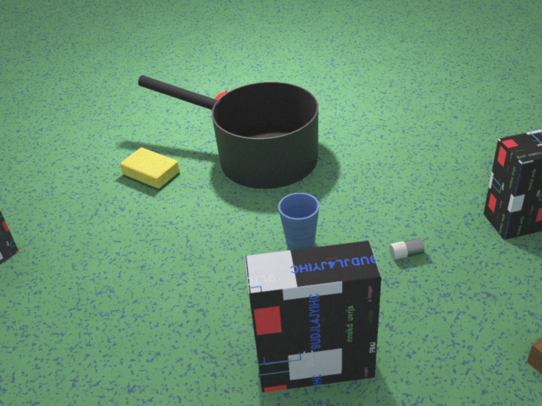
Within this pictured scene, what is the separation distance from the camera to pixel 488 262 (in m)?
1.008

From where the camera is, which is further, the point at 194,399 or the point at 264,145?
the point at 264,145

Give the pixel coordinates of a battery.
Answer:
[406,248]

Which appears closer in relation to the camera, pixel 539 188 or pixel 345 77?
pixel 539 188

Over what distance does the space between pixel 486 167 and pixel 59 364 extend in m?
0.816

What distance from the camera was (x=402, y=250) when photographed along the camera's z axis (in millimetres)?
1010

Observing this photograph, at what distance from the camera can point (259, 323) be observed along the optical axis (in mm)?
760

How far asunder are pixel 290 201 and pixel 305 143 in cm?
15.9

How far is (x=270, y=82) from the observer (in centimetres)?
126.0

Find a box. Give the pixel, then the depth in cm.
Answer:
(315,314), 76.2 cm

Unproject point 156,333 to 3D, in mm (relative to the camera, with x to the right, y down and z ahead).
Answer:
(-169, 194, 944)

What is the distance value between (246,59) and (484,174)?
2.243 feet

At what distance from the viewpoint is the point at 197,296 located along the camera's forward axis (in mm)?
993

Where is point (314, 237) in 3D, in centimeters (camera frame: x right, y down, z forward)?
(7.2, 5.7, 104.4)

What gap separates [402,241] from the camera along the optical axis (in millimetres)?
1020

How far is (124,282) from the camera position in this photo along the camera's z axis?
102.7cm

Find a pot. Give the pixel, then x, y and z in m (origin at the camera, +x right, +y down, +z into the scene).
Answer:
(259,120), at (-0.024, -0.170, 1.313)

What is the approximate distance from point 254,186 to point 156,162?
19.5 centimetres

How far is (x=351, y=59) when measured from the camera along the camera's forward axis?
1.547 meters

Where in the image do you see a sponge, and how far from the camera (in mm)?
(150, 169), 1202 mm

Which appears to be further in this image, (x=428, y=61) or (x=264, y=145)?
(x=428, y=61)
